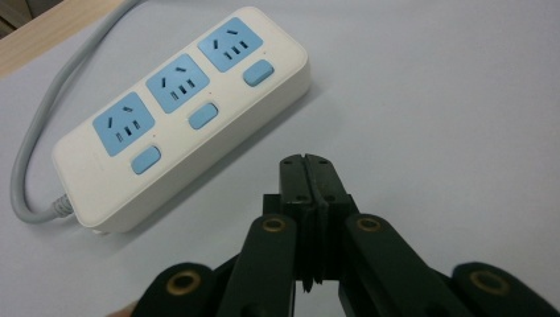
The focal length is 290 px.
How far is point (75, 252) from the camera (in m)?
0.185
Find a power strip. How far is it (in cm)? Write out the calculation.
Position in the image: (147, 144)
Endpoints: (71, 202), (290, 38)
Size in the image = sqrt((290 - 71)^2 + (202 - 38)^2) = 274 px
Physical size ≈ 16.3 cm
Depth = focal length * physical size / size in the image = 290 * 16.3 / 274 = 17.3 cm
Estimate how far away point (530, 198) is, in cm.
15.0
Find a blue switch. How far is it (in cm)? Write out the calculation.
Position in the image: (259, 71)
Endpoints: (245, 82), (270, 63)
Size in the image = sqrt((270 - 245)^2 + (82 - 63)^2) = 31 px
Physical size ≈ 1.8 cm
Depth = focal length * physical size / size in the image = 290 * 1.8 / 31 = 16.8 cm
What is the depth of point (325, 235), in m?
0.078
